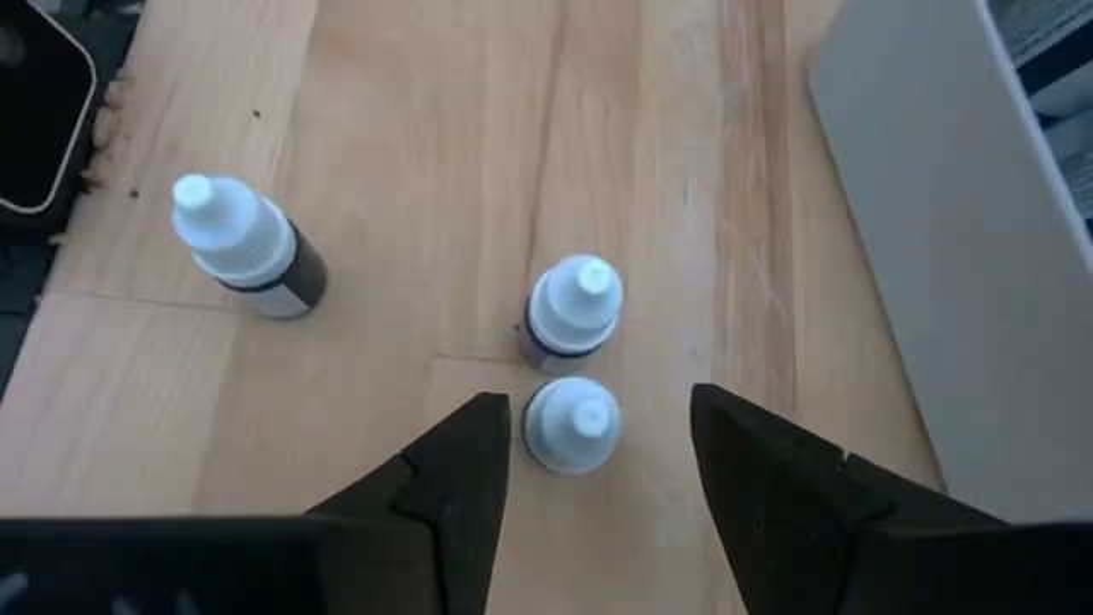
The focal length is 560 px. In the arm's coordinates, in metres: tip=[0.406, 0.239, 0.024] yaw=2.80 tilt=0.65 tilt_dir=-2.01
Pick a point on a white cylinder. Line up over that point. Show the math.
White cylinder: at (571, 415)
Where the gripper would land: (603, 404)
Offset right in the picture ≈ -0.008 m
Offset up in the picture ≈ -0.004 m
Picture right, in the arm's axes = (cos(yaw), sin(yaw)) = (cos(2.80), sin(2.80)) = (-0.942, 0.335)
Picture up, in the arm's axes = (-sin(yaw), cos(yaw)) = (-0.335, -0.942)
Move = offset right * picture right + offset up * picture up = -0.008 * (-0.942, 0.335) + (-0.004) * (-0.335, -0.942) = (0.009, 0.001) m
Target = tip + move = (0.406, 0.239) + (0.009, 0.001) = (0.415, 0.240) m
Length of the move = sqrt(0.009^2 + 0.001^2) = 0.009 m
Lined up to begin with (within 0.02 m)? 0.009 < 0.02, so yes
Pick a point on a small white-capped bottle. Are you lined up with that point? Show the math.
Small white-capped bottle: at (248, 245)
Where the gripper would land: (603, 404)
Offset right in the picture ≈ -0.065 m
Offset up in the picture ≈ 0.026 m
Picture right, in the arm's axes = (cos(yaw), sin(yaw)) = (cos(2.80), sin(2.80)) = (-0.942, 0.335)
Picture up, in the arm's axes = (-sin(yaw), cos(yaw)) = (-0.335, -0.942)
Move = offset right * picture right + offset up * picture up = -0.065 * (-0.942, 0.335) + 0.026 * (-0.335, -0.942) = (0.053, -0.046) m
Target = tip + move = (0.406, 0.239) + (0.053, -0.046) = (0.459, 0.193) m
Length of the move = sqrt(0.053^2 + (-0.046)^2) = 0.070 m
Lined up (within 0.02 m)? 0.070 >= 0.02, so no
